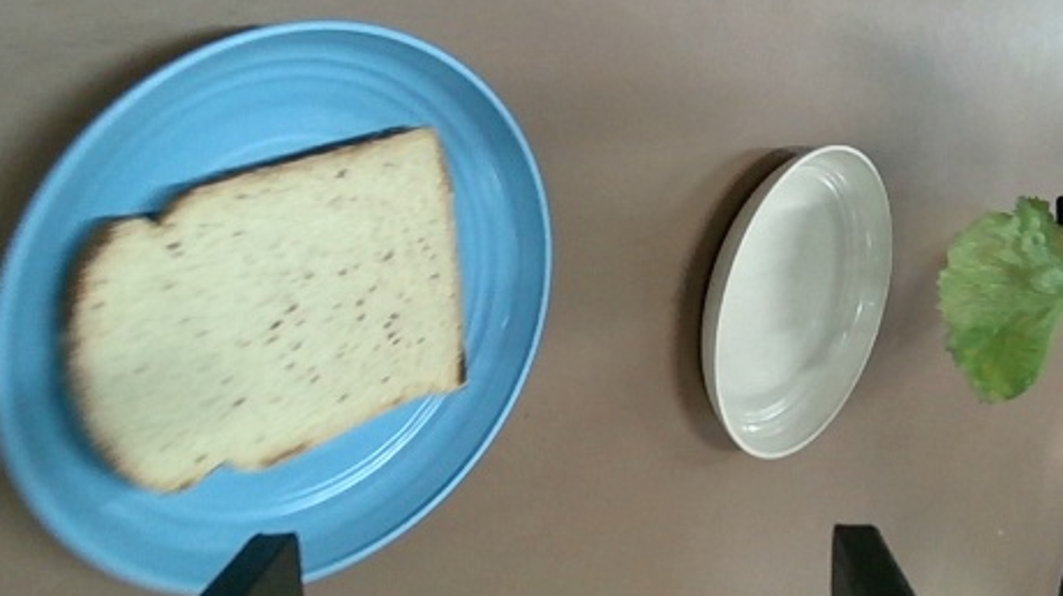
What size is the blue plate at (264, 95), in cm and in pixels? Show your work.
Real size ~ 19.8 cm
Opposite edges: (50, 528), (488, 90)
Apparent size = sqrt((488 - 50)**2 + (528 - 90)**2) = 619 px
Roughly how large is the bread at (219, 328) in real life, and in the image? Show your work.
Real size ~ 13.4 cm
Opposite edges: (69, 368), (455, 266)
Apparent size = sqrt((455 - 69)**2 + (368 - 266)**2) = 399 px
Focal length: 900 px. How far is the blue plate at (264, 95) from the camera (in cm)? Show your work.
Distance = focal length * real size / apparent size = 900 * 19.8 / 619 = 28.8 cm
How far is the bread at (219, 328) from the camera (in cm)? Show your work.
Distance = focal length * real size / apparent size = 900 * 13.4 / 399 = 30.2 cm
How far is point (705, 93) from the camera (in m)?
0.48
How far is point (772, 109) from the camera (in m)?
0.54
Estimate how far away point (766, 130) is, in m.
0.53
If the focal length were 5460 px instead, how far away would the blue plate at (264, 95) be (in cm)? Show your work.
Distance = focal length * real size / apparent size = 5460 * 19.8 / 619 = 174.6 cm
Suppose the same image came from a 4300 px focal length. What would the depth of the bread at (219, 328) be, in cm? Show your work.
Distance = focal length * real size / apparent size = 4300 * 13.4 / 399 = 144.4 cm
